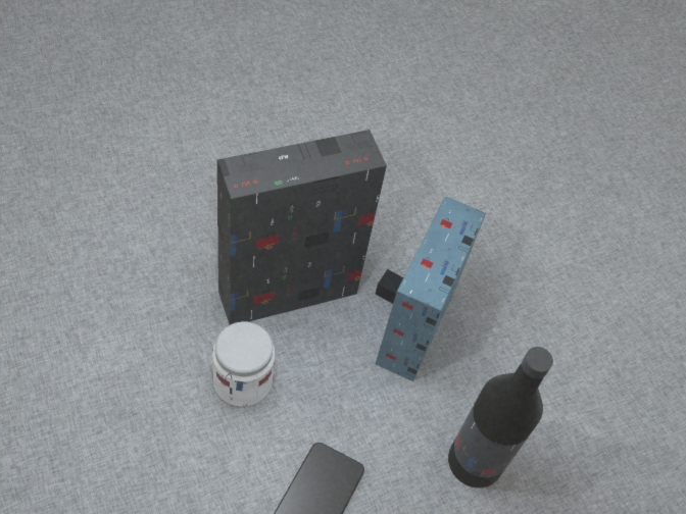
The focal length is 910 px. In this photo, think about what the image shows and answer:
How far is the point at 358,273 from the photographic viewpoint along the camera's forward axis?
4.239 ft

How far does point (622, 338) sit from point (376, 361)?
1.244 ft

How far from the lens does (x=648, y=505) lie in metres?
1.21

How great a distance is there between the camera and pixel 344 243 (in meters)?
1.21

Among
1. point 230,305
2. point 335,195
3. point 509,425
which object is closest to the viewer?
point 509,425

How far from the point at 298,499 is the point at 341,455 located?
81mm

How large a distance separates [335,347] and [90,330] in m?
0.34

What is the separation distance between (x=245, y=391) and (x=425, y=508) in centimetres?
27.7

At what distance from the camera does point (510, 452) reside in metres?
1.10

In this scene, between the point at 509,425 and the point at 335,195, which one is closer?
the point at 509,425

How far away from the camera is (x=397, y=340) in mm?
1204

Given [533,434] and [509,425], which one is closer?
[509,425]

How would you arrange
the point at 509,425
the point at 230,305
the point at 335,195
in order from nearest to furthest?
the point at 509,425 < the point at 335,195 < the point at 230,305

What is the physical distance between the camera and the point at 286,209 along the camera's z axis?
3.597ft

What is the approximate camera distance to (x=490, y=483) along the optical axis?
119.5 centimetres

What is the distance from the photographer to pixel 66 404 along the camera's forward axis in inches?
47.43

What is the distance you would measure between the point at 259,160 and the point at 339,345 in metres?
0.34

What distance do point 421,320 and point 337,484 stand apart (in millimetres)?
239

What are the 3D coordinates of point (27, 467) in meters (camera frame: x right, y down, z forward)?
(-0.392, 0.262, 1.154)

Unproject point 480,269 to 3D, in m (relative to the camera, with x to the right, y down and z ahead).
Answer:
(0.210, 0.019, 1.390)

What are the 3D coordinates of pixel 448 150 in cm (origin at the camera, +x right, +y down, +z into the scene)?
(17.6, -17.8, 151.5)

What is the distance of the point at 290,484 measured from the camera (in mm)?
1168
